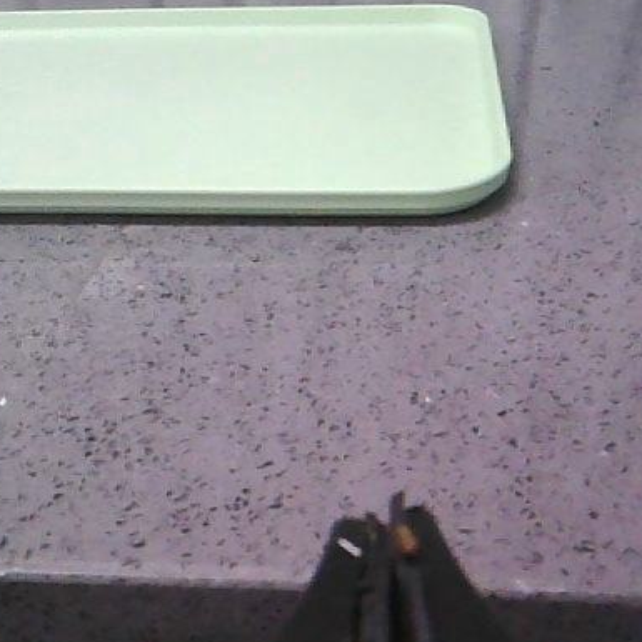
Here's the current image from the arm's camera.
lateral move to align with the green tray near [177, 114] - 9.7 cm left
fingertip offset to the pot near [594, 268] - not visible
